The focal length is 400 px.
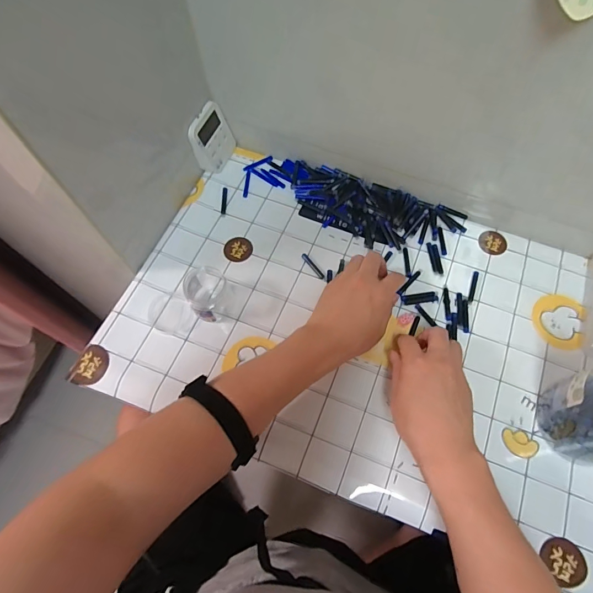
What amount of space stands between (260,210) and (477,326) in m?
0.349

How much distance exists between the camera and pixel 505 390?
0.480m

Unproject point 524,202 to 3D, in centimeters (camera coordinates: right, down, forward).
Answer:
(31.6, -13.0, 53.2)

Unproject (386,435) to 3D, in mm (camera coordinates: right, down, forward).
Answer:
(107, 163, 459)

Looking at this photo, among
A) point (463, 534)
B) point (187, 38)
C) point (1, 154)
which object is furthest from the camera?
point (1, 154)

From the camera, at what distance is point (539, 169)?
0.487 meters

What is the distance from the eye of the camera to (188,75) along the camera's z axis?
55.1 cm

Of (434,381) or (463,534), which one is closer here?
(463,534)

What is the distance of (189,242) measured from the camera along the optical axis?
580 mm

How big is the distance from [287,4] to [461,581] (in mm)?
618

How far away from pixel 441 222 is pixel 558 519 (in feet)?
1.318

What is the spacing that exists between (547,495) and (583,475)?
50 mm

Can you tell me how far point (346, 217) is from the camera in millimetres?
590

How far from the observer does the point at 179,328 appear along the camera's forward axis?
52.5cm

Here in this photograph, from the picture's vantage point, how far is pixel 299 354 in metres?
0.399

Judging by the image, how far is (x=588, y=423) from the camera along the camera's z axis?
388 mm

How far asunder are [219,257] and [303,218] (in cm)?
13.7

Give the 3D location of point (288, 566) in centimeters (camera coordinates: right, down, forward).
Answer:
(-0.8, 31.9, 47.0)

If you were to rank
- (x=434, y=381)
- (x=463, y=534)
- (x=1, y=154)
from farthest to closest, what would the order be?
(x=1, y=154)
(x=434, y=381)
(x=463, y=534)

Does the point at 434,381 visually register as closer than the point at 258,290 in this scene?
Yes

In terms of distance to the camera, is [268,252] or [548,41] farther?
[268,252]

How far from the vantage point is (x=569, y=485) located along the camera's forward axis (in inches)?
17.01

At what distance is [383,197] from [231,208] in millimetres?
226
